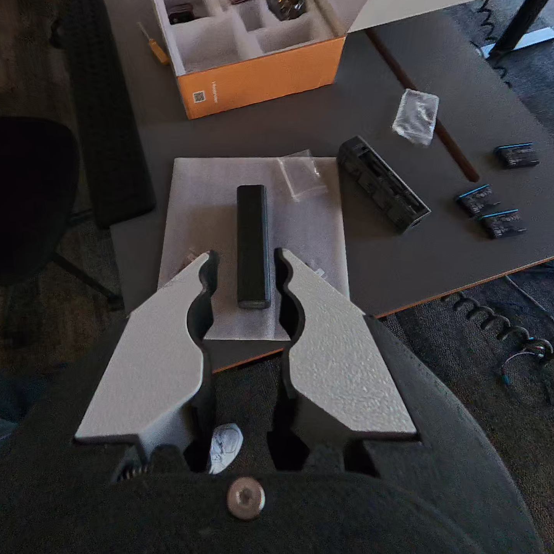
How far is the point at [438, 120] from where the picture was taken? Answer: Approximately 58.6 centimetres.
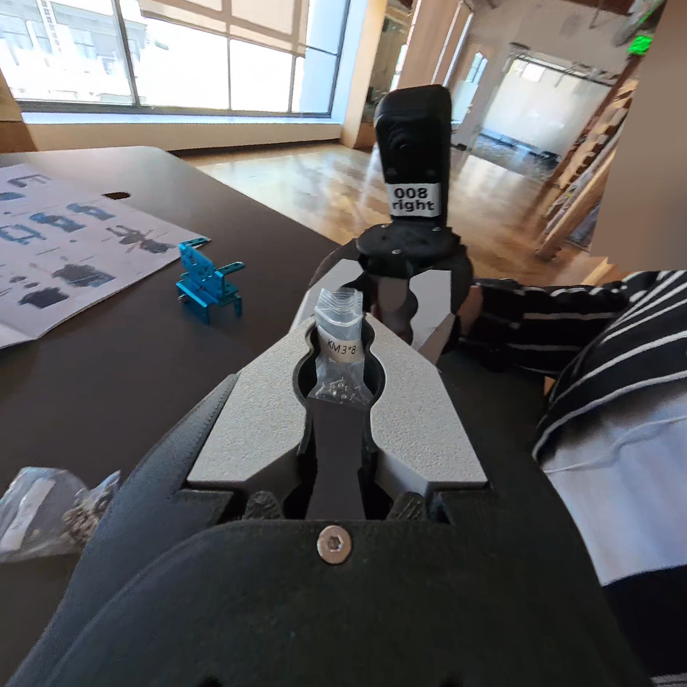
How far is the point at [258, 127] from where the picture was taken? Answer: Approximately 393.9 centimetres.
